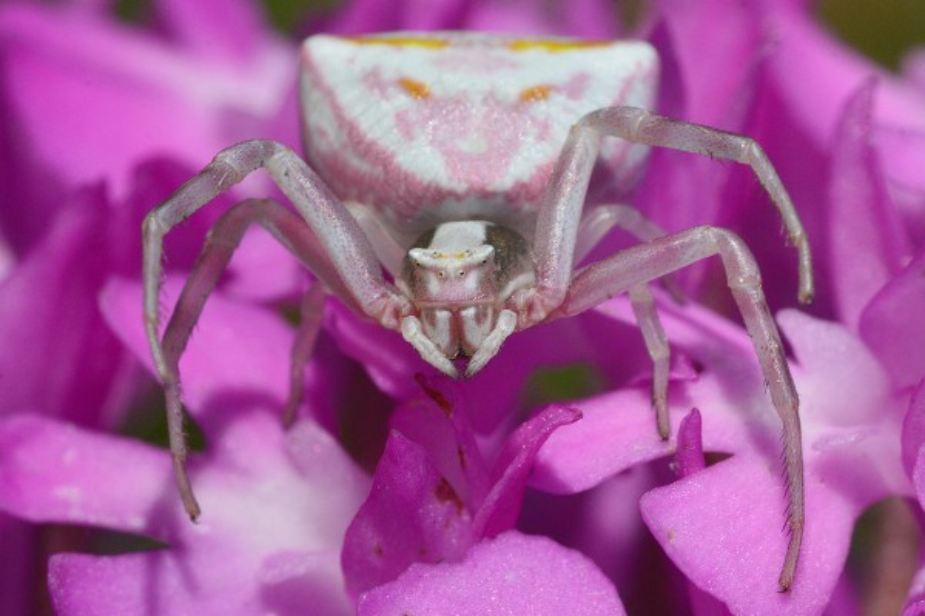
- the white crab spider seen at (472, 208) distance to camera: 4.8 centimeters
